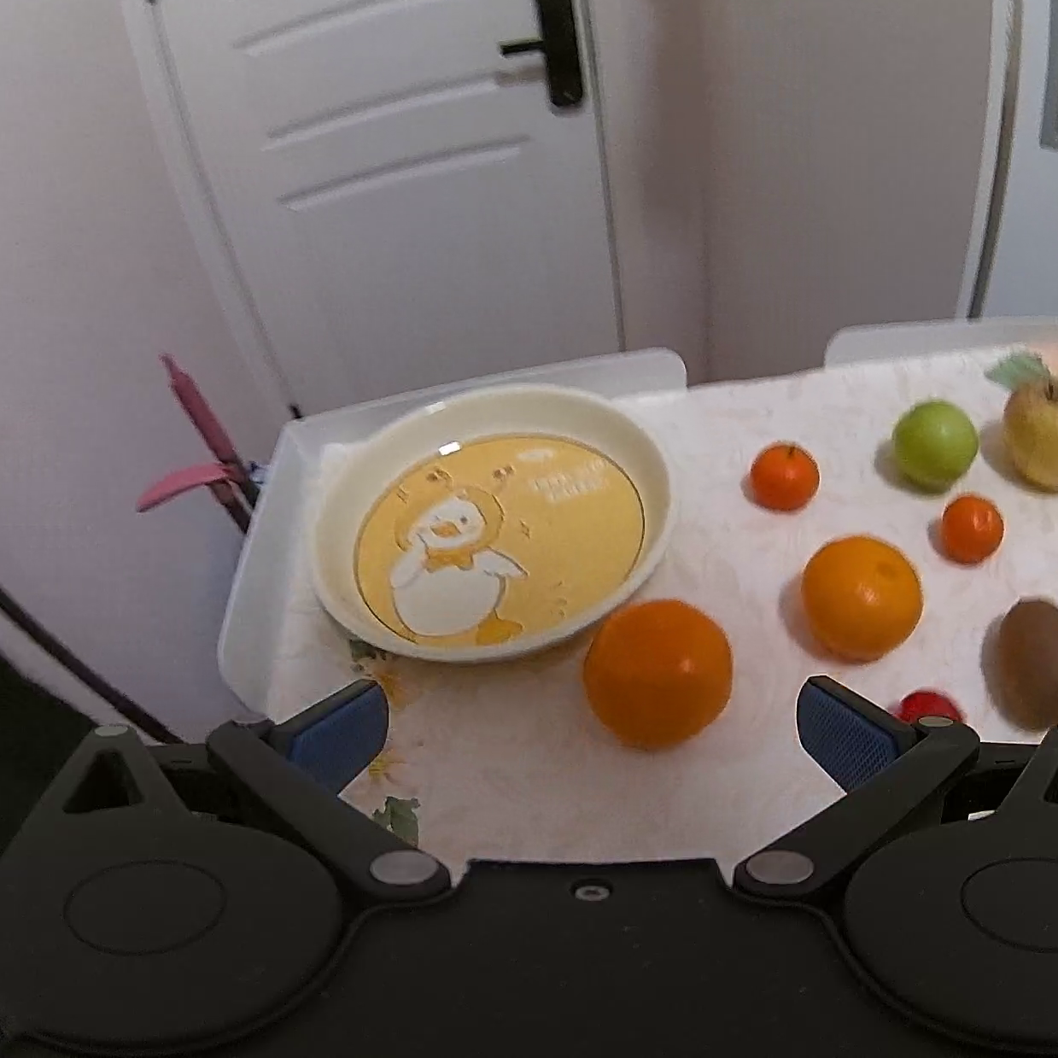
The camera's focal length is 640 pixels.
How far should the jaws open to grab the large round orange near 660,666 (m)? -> About 0.060 m.
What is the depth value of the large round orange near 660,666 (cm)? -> Approximately 24.0 cm.
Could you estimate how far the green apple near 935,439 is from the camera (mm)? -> The green apple near 935,439 sits about 319 mm away.
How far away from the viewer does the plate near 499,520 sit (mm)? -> I'd say 356 mm.
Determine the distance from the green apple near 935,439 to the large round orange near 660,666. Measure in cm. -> Best guess: 21.3 cm.
